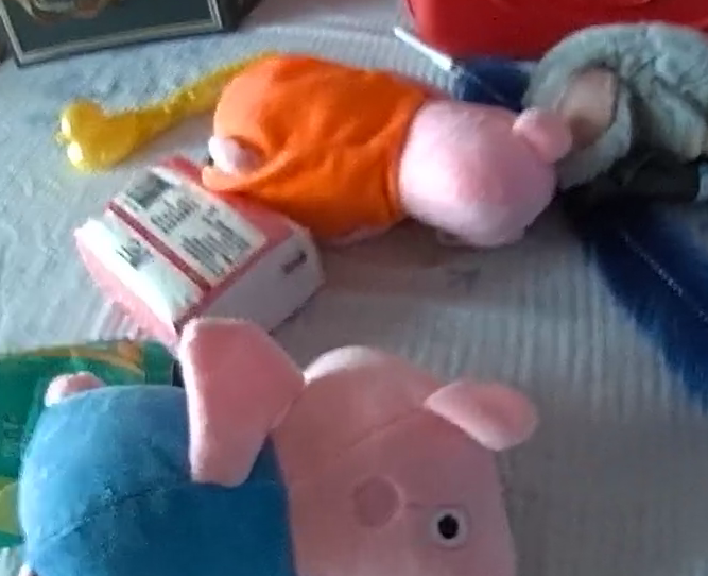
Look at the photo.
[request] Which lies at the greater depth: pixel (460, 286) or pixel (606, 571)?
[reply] pixel (460, 286)
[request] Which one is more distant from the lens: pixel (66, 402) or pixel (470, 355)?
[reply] pixel (470, 355)
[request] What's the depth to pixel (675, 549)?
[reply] approx. 22.9 centimeters
